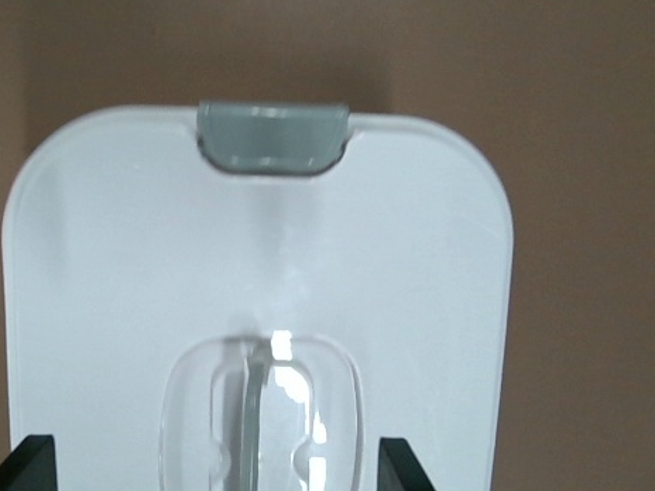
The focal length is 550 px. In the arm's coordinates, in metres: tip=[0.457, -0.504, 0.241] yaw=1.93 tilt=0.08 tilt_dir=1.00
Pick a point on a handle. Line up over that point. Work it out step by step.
Handle: pixel (250, 459)
Going straight down, the gripper lands at: (220, 367)
Offset right in the image ≈ 0.013 m
Offset up in the image ≈ -0.044 m
Image right, in the arm's axes = (cos(yaw), sin(yaw)) = (cos(1.93), sin(1.93)) = (-0.352, 0.936)
Image up, in the arm's axes = (-sin(yaw), cos(yaw)) = (-0.936, -0.352)
Move = offset right * image right + offset up * image up = 0.013 * (-0.352, 0.936) + (-0.044) * (-0.936, -0.352) = (0.037, 0.028) m
Goal = tip + move = (0.457, -0.504) + (0.037, 0.028) = (0.494, -0.476) m
Length of the move = sqrt(0.037^2 + 0.028^2) = 0.046 m
Lined up before moving (within 0.02 m)? 0.046 >= 0.02, so no
